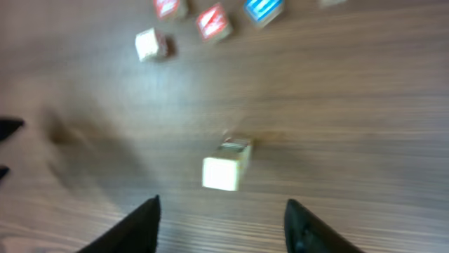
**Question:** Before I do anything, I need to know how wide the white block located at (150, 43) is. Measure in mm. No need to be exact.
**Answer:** 44

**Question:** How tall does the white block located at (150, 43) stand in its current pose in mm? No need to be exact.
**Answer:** 29

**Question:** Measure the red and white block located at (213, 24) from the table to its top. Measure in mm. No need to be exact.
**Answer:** 29

